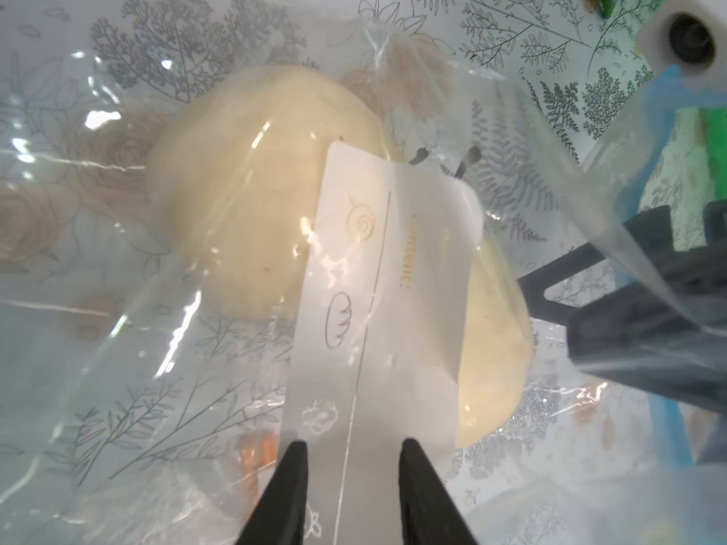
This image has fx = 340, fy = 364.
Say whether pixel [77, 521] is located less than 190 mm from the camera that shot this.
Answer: yes
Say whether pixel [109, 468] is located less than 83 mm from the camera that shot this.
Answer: no
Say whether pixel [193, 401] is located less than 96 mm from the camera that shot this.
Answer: no
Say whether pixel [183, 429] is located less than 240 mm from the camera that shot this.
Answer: yes
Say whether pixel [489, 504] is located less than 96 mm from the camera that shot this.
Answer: no
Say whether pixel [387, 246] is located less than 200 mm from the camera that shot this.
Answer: yes
